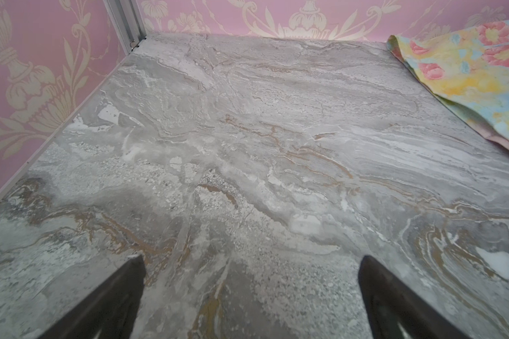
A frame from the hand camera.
[request] Tell the distance of the fingers tips to the pastel floral cloth located at 493,68. I need it in mm. Roughly is fine.
[reply] about 379 mm
